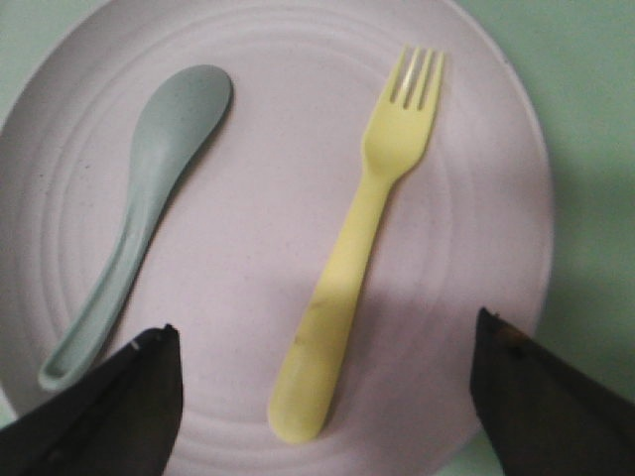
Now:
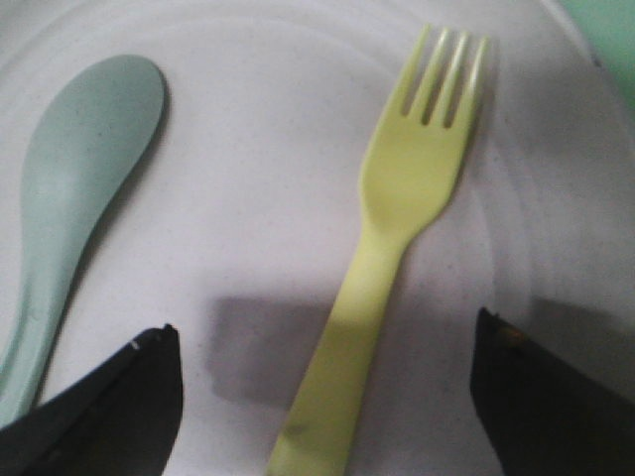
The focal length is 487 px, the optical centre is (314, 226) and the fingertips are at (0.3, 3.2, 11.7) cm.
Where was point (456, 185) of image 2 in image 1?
[426, 148]
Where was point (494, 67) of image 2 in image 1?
[450, 72]
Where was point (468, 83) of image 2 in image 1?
[433, 82]
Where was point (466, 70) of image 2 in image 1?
[431, 74]
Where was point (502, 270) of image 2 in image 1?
[457, 204]
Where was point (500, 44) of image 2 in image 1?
[453, 57]
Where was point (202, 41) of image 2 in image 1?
[257, 57]
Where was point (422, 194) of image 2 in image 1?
[402, 150]
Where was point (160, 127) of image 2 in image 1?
[226, 111]
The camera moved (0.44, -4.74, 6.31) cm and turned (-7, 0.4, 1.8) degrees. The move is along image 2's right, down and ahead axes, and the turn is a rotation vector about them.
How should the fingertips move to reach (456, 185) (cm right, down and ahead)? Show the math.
In image 1: (426, 148)
Lens distortion: small
With the camera's turn undone = (426, 148) rotated by (7, -0.4, -1.8) degrees = (422, 82)
Disparity in y = 82 - 185 = -103 px
Pixels from centre = 82 - 226 = -144 px
Depth = (focal length · move down - pixels from centre · move ahead) / disparity = (487 · (-4.74) - (-144) · 6.31) / (-103) = (-2308.38 - (-908.64)) / (-103) = -1399.74 / (-103) = 13.6 cm
Right of the camera = (x - centre x) · depth / focal length = (456 - 314) · 13.6 / 487 = 4.0 cm
Down from the camera = (y - centre y) · depth / focal length = (185 - 226) · 13.6 / 487 = -1.1 cm
From the fingertips = (right, down, depth) - fingertips = (4.0, -1.1, 13.6) - (0.3, 3.2, 11.7) = (3.7, -4.3, 1.9) cm
Would the fingertips close on that exact spot? no
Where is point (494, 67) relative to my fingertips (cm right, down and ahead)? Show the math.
In image 1: (450, 72)
Lens distortion: small
With the camera's turn undone = (450, 72) rotated by (7, -0.4, -1.8) degrees = (447, 0)
Disparity in y = 0 - 67 = -67 px
Pixels from centre = 0 - 226 = -226 px
Depth = (focal length · move down - pixels from centre · move ahead) / disparity = (487 · (-4.74) - (-226) · 6.31) / (-67) = (-2308.38 - (-1426.06)) / (-67) = -882.32 / (-67) = 13.2 cm
Right of the camera = (x - centre x) · depth / focal length = (494 - 314) · 13.2 / 487 = 4.9 cm
Down from the camera = (y - centre y) · depth / focal length = (67 - 226) · 13.2 / 487 = -4.3 cm
From the fingertips = (right, down, depth) - fingertips = (4.9, -4.3, 13.2) - (0.3, 3.2, 11.7) = (4.6, -7.5, 1.5) cm
Would the fingertips close on that exact spot? no
